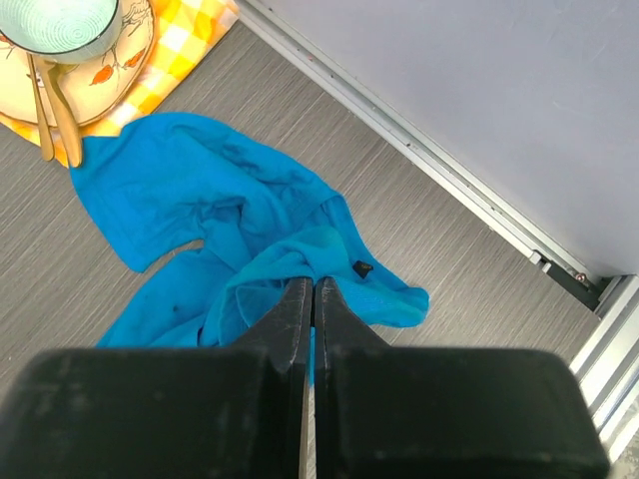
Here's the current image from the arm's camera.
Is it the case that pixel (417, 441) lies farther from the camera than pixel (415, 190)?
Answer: nope
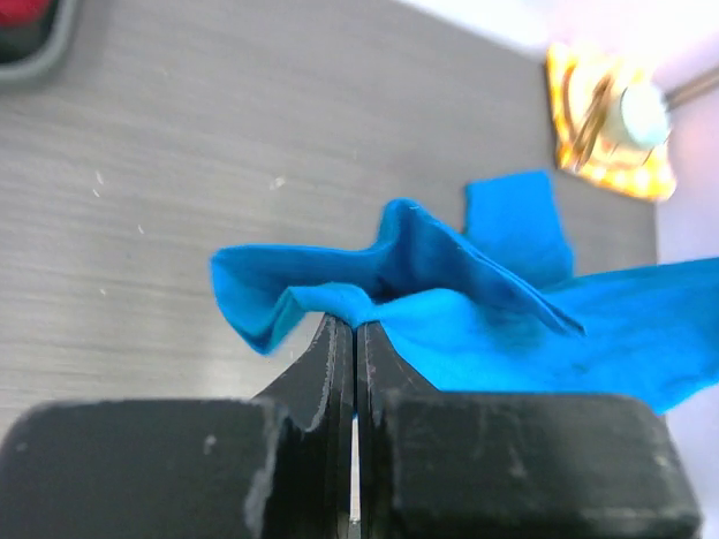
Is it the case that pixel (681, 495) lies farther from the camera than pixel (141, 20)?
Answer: nope
